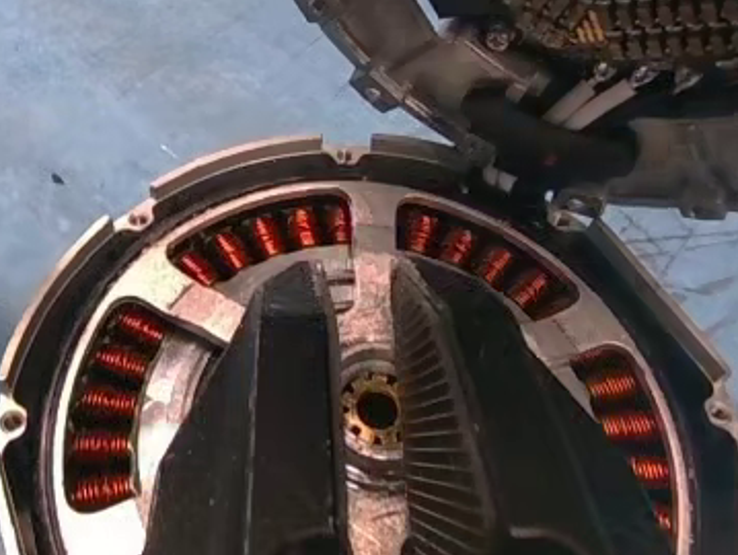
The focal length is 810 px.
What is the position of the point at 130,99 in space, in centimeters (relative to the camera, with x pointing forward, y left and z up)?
(17.2, 5.2, 3.9)

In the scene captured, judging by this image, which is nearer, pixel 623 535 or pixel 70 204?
pixel 623 535

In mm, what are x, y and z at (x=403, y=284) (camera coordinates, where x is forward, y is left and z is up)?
(97, -4, -1)

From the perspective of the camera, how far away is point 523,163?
0.115 meters

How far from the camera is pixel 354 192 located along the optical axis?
0.116 metres

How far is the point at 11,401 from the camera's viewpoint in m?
0.100

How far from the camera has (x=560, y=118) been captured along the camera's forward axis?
11.5 cm

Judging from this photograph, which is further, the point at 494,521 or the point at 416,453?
the point at 416,453

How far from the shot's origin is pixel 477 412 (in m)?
0.072

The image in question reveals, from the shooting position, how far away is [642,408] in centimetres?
11.1

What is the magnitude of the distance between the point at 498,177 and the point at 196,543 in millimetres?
71

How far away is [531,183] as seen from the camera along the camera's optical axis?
0.115 metres

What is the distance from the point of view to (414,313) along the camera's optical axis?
0.301 ft

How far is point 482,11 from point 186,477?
0.073m

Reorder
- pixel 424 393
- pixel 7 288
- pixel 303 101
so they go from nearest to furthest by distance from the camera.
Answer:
1. pixel 424 393
2. pixel 7 288
3. pixel 303 101

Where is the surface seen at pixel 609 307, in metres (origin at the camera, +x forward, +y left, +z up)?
(0.115, -0.032, -0.004)

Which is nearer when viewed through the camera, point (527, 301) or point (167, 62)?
point (527, 301)

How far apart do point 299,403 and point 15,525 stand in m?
0.045

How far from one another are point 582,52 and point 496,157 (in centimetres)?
1.8

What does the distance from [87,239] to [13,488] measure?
0.033 m

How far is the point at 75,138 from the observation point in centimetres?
16.5

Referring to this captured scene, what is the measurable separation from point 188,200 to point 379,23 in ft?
0.119

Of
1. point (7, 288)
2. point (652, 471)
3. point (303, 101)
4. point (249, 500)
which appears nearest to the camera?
point (249, 500)
